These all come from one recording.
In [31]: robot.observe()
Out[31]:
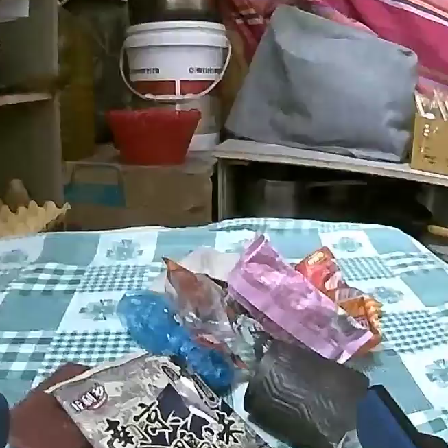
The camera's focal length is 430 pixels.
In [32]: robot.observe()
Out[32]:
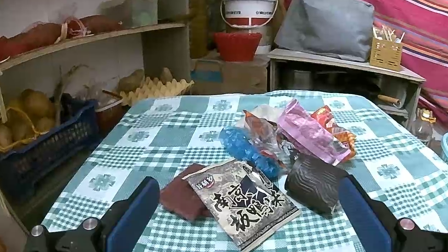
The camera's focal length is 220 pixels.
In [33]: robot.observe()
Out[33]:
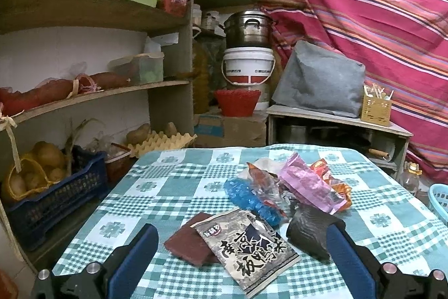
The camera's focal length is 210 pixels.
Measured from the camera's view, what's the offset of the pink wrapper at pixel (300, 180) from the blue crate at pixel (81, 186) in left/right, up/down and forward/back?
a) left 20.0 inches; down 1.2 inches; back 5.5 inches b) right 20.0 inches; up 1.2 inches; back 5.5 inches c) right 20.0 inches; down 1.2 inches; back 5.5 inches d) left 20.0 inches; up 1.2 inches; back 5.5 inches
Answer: b) right 20.0 inches; up 1.2 inches; back 5.5 inches
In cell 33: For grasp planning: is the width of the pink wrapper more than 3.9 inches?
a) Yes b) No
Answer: b) No
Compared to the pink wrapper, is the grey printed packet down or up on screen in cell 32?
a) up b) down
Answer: b) down
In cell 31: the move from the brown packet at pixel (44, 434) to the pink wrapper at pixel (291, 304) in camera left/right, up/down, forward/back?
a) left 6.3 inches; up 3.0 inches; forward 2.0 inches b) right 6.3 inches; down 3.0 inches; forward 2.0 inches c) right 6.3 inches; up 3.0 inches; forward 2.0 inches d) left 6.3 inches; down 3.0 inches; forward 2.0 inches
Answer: c) right 6.3 inches; up 3.0 inches; forward 2.0 inches
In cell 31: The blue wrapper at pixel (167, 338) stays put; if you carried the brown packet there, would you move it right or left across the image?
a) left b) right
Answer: b) right
